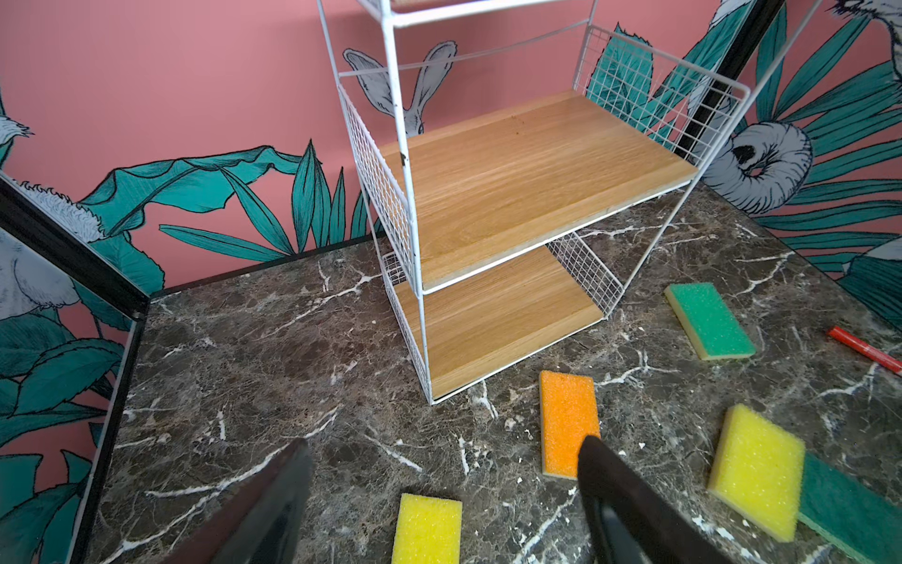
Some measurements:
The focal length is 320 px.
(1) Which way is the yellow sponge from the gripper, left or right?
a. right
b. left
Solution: b.
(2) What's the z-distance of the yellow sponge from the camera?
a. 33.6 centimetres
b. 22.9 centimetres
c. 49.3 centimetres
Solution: a.
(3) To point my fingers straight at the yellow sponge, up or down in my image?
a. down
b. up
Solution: a.
